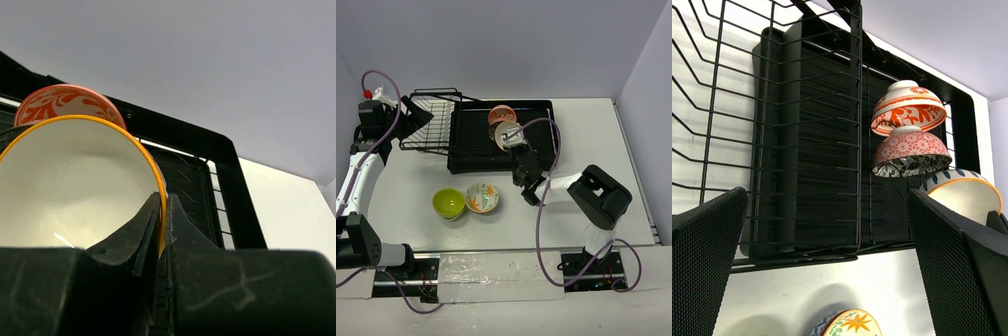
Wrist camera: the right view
The approach-axis offset between the TCP and the pink patterned bowl at (911, 151) is 0.170 meters.
The horizontal offset in the image from the tool tip to the pink patterned bowl at (911, 151) is 0.101 meters right.
